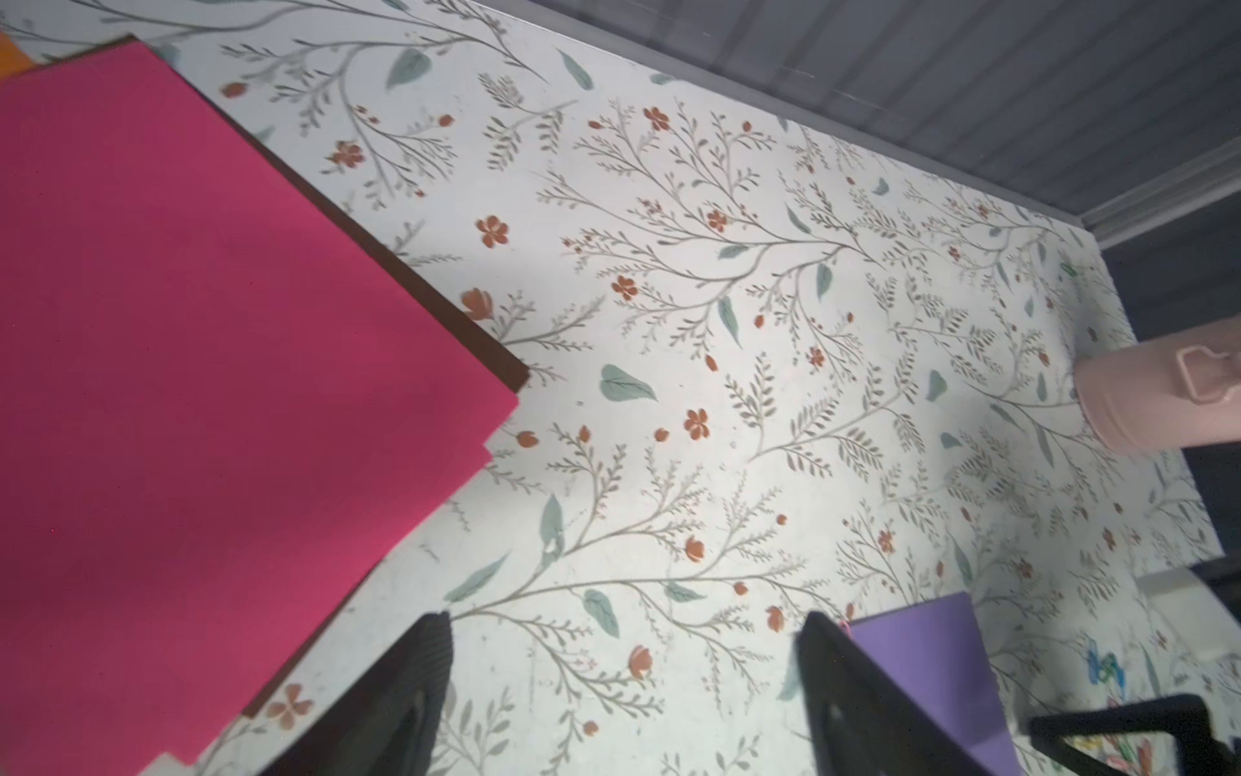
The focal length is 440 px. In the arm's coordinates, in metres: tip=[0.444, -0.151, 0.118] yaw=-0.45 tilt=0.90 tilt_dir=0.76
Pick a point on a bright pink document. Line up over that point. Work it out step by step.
Bright pink document: pixel (247, 413)
Spot straight below the gripper: (523, 599)
Gap right in the picture ≈ -0.107 m
Gap up in the picture ≈ 0.063 m
Picture right, in the arm's axes = (cos(yaw), sin(yaw)) = (cos(-0.45), sin(-0.45)) = (0.900, -0.435)
Picture up, in the arm's axes = (-sin(yaw), cos(yaw)) = (0.435, 0.900)
Move = gap right · picture right + gap up · picture up = -0.107 · (0.900, -0.435) + 0.063 · (0.435, 0.900) = (-0.069, 0.103) m
Goal = tip + move = (0.444, -0.151) + (-0.069, 0.103) = (0.375, -0.048) m
Distance to move = √((-0.069)² + 0.103²) = 0.124 m
Lined up before moving (within 0.02 m)? 0.124 ≥ 0.02, so no
